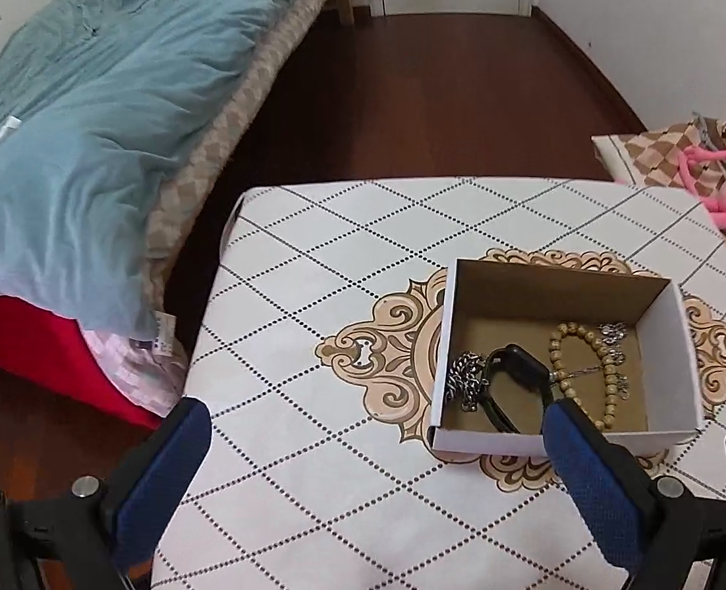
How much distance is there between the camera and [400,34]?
67.73 inches

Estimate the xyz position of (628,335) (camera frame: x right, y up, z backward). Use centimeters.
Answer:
(22.6, -3.6, -29.1)

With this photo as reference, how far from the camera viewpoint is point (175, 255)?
1.631 ft

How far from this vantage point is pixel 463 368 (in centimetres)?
29.3

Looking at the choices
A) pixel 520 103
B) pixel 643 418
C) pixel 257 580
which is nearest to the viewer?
pixel 257 580

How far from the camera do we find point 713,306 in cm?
29.0

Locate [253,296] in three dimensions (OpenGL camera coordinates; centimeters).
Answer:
(-10.0, -0.2, -36.4)

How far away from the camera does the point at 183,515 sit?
25.8 centimetres

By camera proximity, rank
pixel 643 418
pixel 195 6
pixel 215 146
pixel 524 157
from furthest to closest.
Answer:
1. pixel 524 157
2. pixel 195 6
3. pixel 215 146
4. pixel 643 418

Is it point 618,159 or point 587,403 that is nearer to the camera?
point 587,403

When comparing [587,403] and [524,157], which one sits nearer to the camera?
[587,403]

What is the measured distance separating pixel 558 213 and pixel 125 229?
1.447 ft

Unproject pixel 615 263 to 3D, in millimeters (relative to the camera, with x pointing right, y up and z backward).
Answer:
(243, 29, -334)

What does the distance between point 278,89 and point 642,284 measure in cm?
159.2

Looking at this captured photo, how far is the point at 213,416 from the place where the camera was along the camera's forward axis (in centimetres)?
30.2

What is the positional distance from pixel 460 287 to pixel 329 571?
227mm

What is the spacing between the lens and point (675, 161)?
671 millimetres

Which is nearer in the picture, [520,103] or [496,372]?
[496,372]

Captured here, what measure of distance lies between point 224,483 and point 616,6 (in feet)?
5.57

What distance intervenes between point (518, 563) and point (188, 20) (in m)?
0.88

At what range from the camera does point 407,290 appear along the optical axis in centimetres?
34.8

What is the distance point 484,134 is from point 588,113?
46.6cm

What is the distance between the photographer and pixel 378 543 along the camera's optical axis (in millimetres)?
238
